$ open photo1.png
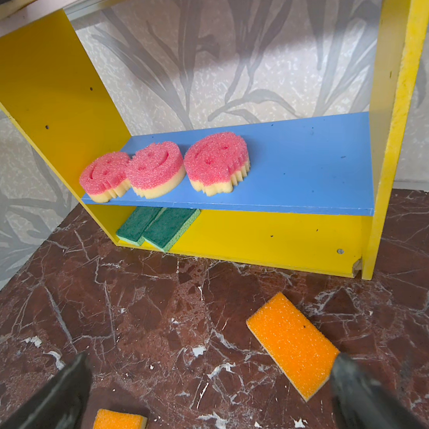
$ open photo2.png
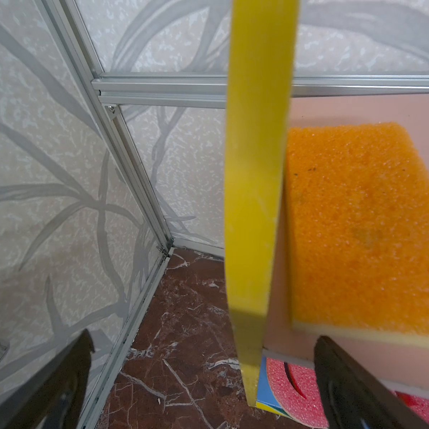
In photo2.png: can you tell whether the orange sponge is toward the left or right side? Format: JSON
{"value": "right"}
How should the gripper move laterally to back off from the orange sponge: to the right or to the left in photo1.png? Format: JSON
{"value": "left"}
